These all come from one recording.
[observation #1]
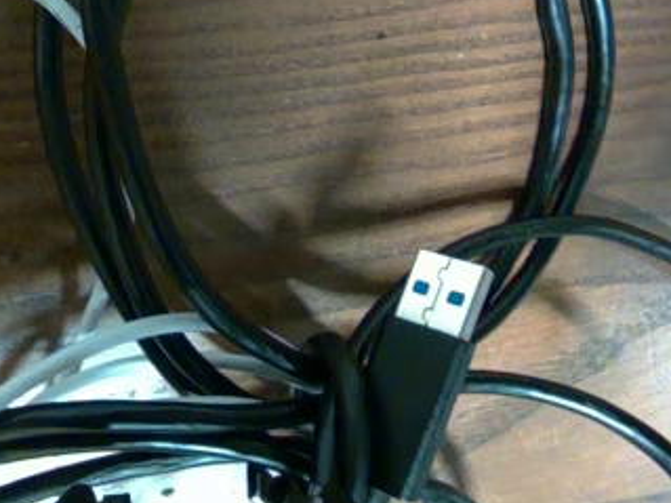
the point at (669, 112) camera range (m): 0.170
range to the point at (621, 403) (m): 0.186
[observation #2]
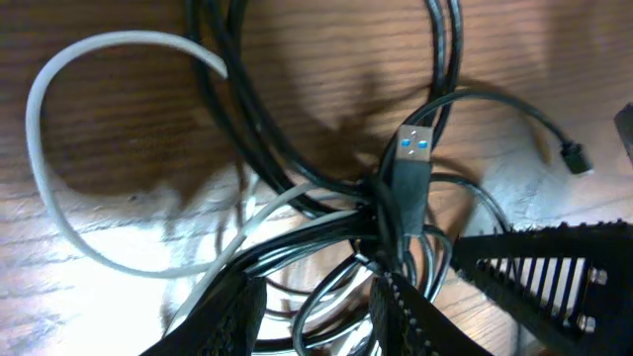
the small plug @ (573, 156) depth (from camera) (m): 0.204
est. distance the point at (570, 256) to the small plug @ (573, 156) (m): 0.096
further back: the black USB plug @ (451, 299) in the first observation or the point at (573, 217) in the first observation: point at (573, 217) in the first observation
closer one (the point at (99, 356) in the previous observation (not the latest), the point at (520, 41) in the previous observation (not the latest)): point at (99, 356) in the previous observation (not the latest)
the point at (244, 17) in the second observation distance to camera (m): 0.110
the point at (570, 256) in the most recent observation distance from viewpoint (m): 0.140
